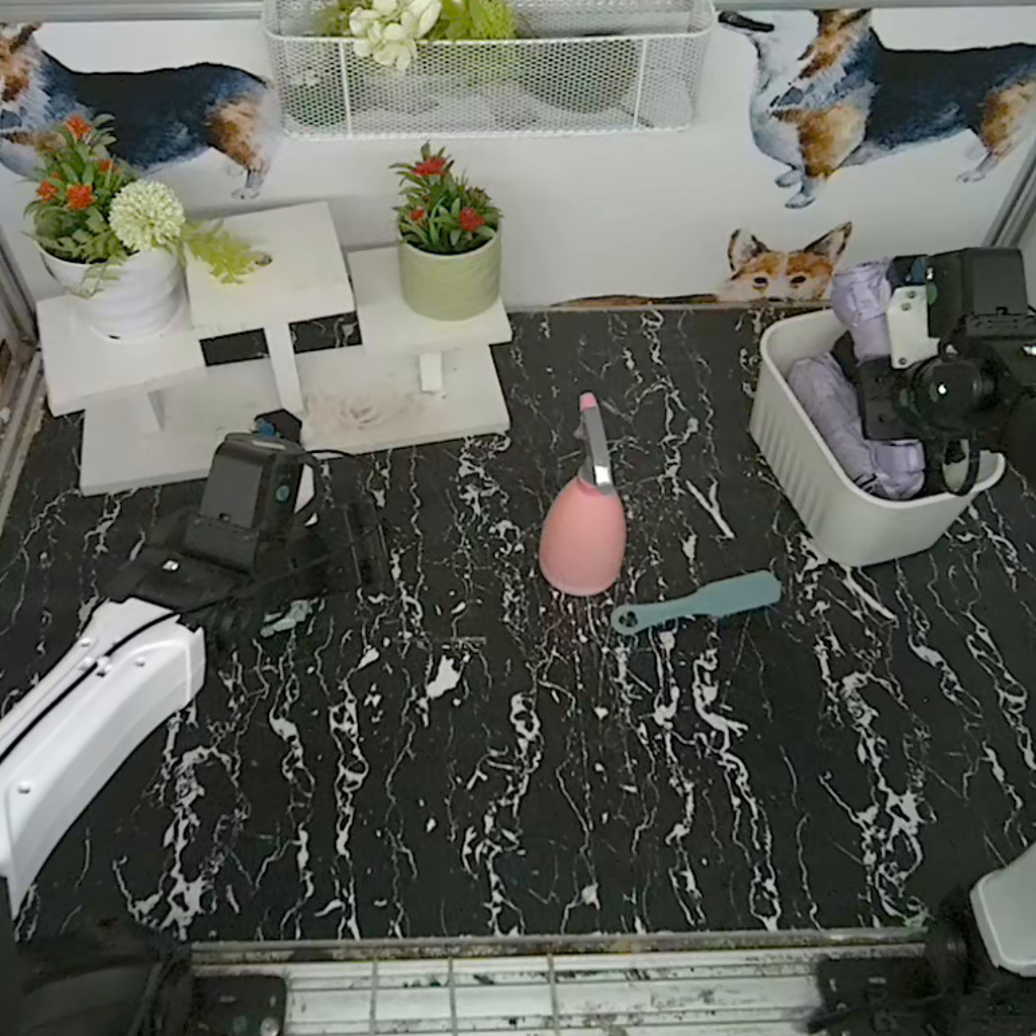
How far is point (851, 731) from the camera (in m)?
0.90
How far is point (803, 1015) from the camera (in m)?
0.77
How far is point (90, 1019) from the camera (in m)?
0.58
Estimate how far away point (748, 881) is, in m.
0.82
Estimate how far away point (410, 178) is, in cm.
93.0
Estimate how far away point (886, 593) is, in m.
0.99
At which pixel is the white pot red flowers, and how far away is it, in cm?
(118, 247), 89.8 cm
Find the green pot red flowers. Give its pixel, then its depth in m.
(449, 231), 0.926 m
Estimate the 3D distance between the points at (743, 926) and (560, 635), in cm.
28.5
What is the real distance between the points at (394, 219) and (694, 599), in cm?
47.3
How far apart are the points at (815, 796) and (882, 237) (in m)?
0.68
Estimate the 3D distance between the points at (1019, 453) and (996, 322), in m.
0.11
